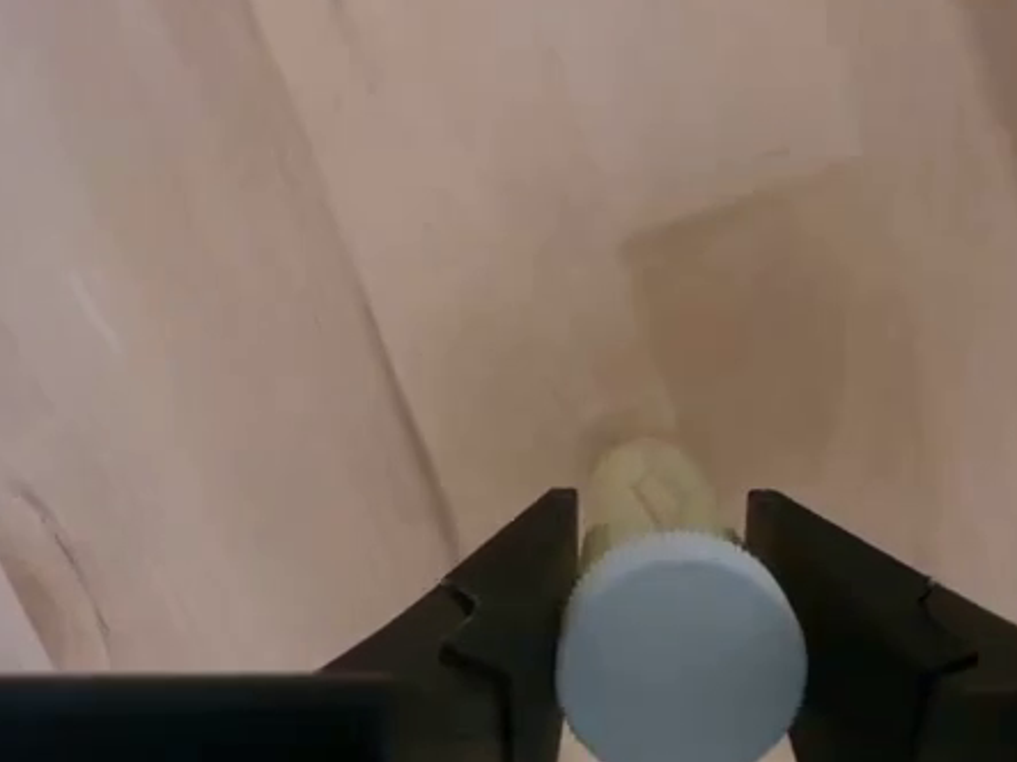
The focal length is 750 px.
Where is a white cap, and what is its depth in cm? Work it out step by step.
Location: (682, 627)
Opposite edges: (559, 658), (804, 658)
Size in pixels = 804 − 559 = 245 px
Real size ≈ 2.4 cm
Distance = focal length × real size / size in pixels = 750 × 2.4 / 245 = 7.3 cm
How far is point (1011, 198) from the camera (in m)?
0.120
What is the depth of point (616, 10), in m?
0.119
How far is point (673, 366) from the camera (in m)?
0.128
